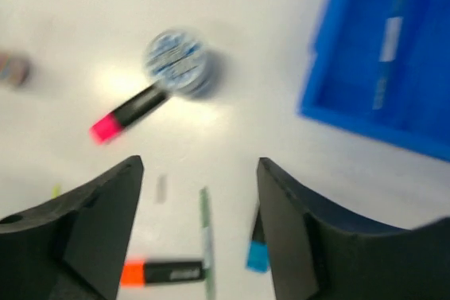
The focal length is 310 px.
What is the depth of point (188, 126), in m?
0.381
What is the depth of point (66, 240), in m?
0.071
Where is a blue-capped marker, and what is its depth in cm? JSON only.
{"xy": [257, 262], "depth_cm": 35.0}
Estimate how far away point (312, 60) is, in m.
0.359
